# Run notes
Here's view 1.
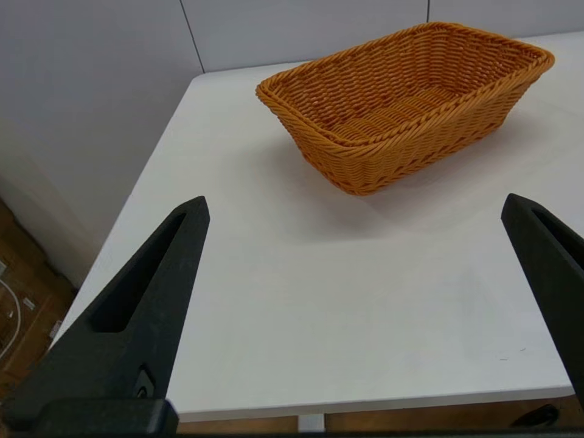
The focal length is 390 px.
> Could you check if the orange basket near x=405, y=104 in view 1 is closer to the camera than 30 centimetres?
No.
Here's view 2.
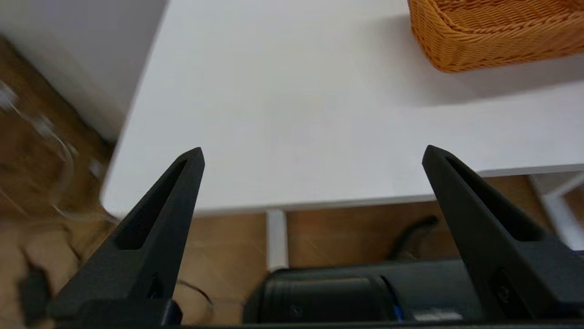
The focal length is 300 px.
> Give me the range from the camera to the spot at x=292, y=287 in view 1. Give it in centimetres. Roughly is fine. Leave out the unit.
34
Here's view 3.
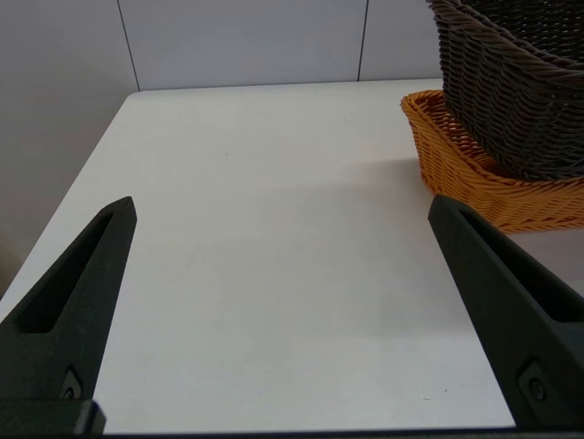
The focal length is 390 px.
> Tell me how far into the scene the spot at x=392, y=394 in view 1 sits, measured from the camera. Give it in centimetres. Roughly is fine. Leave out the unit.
26
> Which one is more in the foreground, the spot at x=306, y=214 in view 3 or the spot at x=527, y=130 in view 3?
spot at x=527, y=130 in view 3
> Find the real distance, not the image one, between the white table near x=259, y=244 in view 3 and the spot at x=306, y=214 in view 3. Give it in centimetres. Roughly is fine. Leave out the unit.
7
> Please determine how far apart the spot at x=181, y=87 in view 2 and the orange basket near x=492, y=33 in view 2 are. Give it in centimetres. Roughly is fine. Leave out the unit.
41
